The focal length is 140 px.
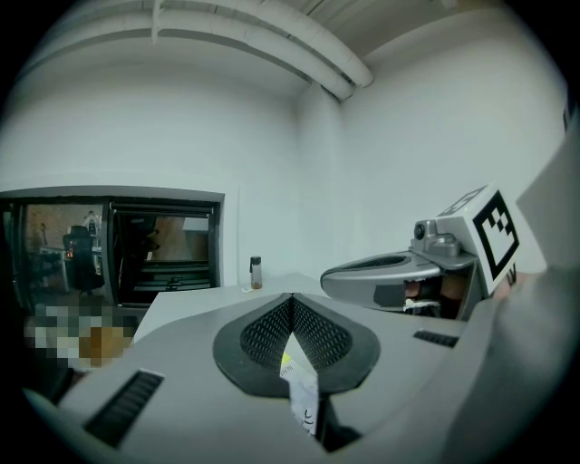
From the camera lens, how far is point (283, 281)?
93.4 centimetres

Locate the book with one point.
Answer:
(300, 381)

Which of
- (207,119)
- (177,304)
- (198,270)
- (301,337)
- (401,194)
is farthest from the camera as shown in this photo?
(198,270)

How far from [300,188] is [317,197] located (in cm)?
22.9

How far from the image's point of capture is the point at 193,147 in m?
0.72

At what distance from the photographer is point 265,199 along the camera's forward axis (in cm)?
101.8

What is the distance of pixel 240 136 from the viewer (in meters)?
0.91

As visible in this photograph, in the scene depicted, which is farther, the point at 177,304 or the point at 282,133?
the point at 282,133

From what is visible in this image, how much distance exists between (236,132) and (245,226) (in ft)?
2.42

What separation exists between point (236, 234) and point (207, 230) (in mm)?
385

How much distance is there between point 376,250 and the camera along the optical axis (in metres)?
0.77

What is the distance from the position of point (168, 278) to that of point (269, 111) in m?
1.78

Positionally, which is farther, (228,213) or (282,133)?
(282,133)

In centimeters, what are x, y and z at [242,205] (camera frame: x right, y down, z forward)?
(-33.9, -17.3, 91.4)

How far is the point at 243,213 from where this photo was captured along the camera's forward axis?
915 millimetres

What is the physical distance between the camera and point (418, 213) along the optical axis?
0.59 m

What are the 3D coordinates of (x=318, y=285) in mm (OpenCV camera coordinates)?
(178, 359, 846)

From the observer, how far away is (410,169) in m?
0.61
